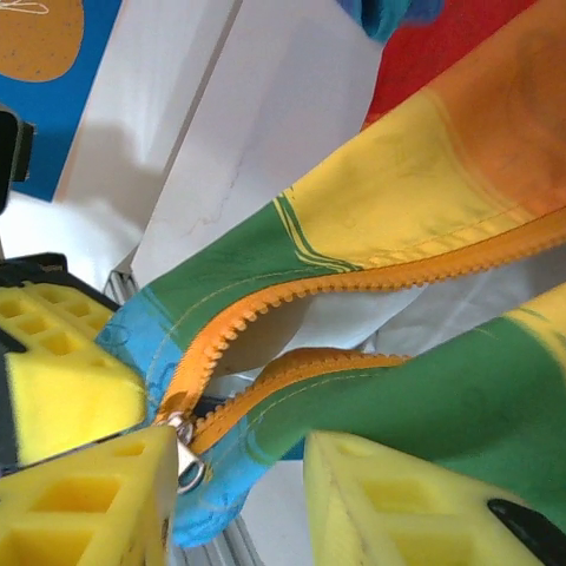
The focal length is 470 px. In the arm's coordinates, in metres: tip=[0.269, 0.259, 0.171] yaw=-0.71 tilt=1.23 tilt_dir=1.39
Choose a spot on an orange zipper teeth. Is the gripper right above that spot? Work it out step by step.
Orange zipper teeth: at (209, 339)
Spot straight below the gripper: (263, 451)
Error right in the picture ~ -0.016 m
Error up in the picture ~ 0.029 m
Picture right, in the arm's axes = (cos(yaw), sin(yaw)) = (cos(-0.71), sin(-0.71)) = (0.758, -0.652)
Picture up, in the arm's axes = (-sin(yaw), cos(yaw)) = (0.652, 0.758)
Move = error right * picture right + error up * picture up = -0.016 * (0.758, -0.652) + 0.029 * (0.652, 0.758) = (0.007, 0.032) m
Target = tip + move = (0.269, 0.259) + (0.007, 0.032) = (0.276, 0.291) m
Length of the move = sqrt(0.007**2 + 0.032**2) = 0.033 m
Lined up (within 0.02 m)? 0.033 >= 0.02, so no
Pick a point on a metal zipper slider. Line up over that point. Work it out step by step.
Metal zipper slider: at (191, 468)
Spot straight below the gripper: (263, 451)
Error right in the picture ~ -0.024 m
Error up in the picture ~ -0.002 m
Picture right, in the arm's axes = (cos(yaw), sin(yaw)) = (cos(-0.71), sin(-0.71)) = (0.758, -0.652)
Picture up, in the arm's axes = (-sin(yaw), cos(yaw)) = (0.652, 0.758)
Move = error right * picture right + error up * picture up = -0.024 * (0.758, -0.652) + (-0.002) * (0.652, 0.758) = (-0.019, 0.014) m
Target = tip + move = (0.269, 0.259) + (-0.019, 0.014) = (0.250, 0.273) m
Length of the move = sqrt((-0.019)**2 + 0.014**2) = 0.024 m
Lined up before moving (within 0.02 m)? 0.024 >= 0.02, so no
